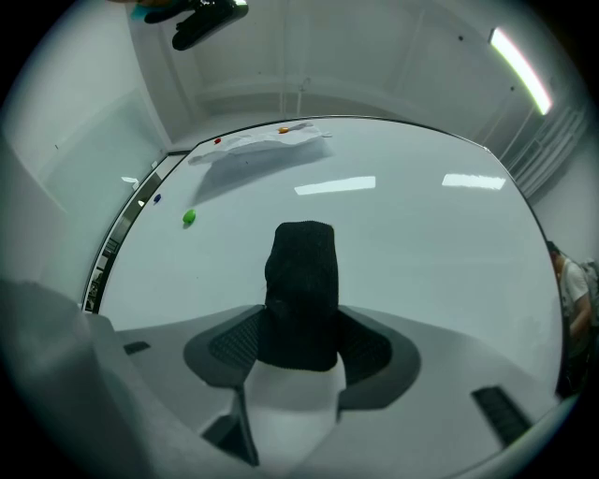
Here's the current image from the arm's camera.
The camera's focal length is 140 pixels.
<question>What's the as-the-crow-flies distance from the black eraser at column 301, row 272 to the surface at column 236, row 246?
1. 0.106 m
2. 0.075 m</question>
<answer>1</answer>
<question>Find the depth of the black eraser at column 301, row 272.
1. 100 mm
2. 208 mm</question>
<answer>1</answer>
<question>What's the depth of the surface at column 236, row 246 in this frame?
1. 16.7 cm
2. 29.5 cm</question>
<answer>1</answer>
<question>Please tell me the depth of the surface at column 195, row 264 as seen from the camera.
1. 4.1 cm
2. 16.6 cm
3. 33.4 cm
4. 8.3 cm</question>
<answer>2</answer>
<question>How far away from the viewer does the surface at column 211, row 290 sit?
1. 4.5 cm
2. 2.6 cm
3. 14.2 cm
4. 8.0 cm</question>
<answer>3</answer>
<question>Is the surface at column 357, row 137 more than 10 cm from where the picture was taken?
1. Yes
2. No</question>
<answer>1</answer>
